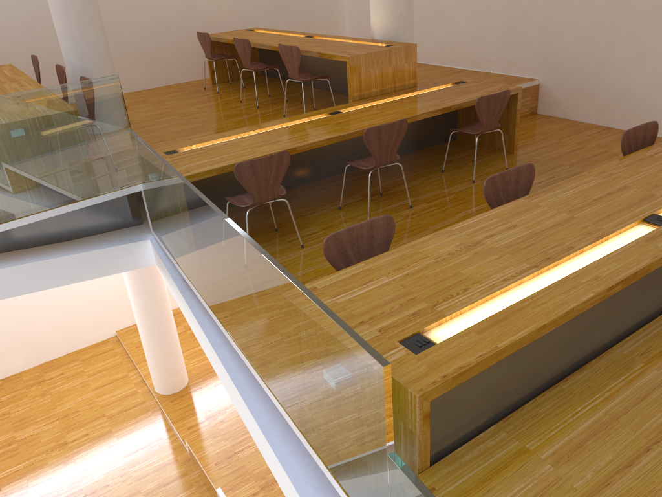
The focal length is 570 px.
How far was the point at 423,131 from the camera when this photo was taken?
5.54 m

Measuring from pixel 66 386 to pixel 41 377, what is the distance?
50 centimetres

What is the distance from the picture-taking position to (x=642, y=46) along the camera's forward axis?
17.4ft

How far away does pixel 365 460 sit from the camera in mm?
1828

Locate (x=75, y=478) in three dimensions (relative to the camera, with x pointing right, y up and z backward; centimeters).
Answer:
(-273, -246, -613)

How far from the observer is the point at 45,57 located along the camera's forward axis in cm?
678

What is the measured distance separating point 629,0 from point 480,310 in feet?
15.2

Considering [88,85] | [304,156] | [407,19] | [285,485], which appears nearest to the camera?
[285,485]

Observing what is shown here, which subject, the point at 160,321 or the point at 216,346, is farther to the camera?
the point at 160,321

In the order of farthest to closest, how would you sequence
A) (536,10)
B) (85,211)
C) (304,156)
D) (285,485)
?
(536,10) → (304,156) → (85,211) → (285,485)

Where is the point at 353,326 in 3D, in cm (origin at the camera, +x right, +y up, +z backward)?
(8, -27, -198)

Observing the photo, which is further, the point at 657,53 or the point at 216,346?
the point at 657,53

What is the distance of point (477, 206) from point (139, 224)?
2635mm

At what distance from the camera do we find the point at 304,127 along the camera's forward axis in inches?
172

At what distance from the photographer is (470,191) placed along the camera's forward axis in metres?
4.56

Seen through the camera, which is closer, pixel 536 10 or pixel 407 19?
pixel 407 19

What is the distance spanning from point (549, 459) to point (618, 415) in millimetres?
334

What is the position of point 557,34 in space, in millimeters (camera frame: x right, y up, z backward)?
(2358, 2223, -5966)

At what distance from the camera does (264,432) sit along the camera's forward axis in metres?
2.78

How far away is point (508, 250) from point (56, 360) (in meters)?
7.46

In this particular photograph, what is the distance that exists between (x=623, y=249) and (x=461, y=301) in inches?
30.6

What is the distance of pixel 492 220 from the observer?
2657mm

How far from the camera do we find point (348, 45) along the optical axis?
5430 mm
